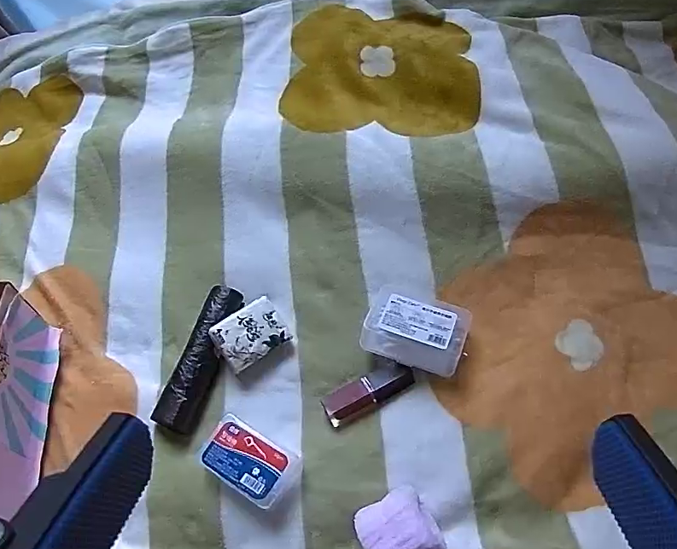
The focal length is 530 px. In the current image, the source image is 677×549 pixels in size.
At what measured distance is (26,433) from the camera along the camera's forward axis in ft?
1.423

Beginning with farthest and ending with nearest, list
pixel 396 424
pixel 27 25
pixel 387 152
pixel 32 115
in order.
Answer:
pixel 27 25
pixel 32 115
pixel 387 152
pixel 396 424

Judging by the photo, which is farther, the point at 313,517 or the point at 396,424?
the point at 396,424

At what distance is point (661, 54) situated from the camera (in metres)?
0.600

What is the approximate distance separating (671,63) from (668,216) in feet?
1.063

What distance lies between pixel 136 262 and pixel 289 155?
0.681 ft

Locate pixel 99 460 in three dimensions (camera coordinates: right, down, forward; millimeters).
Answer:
(-48, 37, 92)

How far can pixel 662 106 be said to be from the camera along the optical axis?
474mm

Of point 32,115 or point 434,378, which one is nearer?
point 434,378

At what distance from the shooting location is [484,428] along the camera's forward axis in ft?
1.348

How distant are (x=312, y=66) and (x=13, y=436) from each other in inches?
21.45

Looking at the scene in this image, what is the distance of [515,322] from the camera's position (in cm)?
45.8

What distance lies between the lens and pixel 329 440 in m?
0.436

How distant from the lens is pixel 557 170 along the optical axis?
0.474 metres

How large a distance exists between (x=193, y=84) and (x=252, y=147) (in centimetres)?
19.0

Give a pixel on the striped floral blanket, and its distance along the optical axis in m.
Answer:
(539, 132), 0.503 m

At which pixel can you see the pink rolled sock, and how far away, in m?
(399,534), 0.335 m

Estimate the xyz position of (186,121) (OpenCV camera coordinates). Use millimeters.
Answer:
(-190, -189, 610)

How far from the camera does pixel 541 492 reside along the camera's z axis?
1.213 feet
